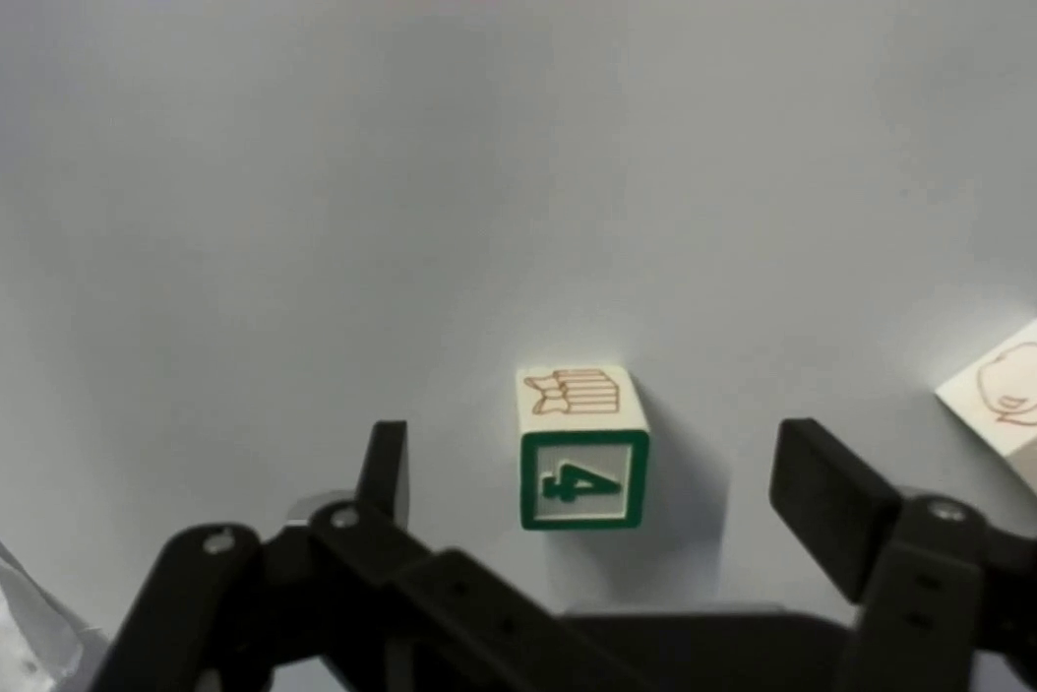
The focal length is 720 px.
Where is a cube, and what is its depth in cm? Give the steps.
Position in the image: (583, 421)
Opposite edges: (581, 367), (585, 528)
Span in the image = sqrt((585 - 581)^2 + (528 - 367)^2) = 161 px
Actual span ≈ 4.0 cm
Distance = focal length * actual span / span in the image = 720 * 4.0 / 161 = 17.9 cm
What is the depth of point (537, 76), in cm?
15.5
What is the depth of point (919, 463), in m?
0.20
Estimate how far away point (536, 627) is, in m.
0.09
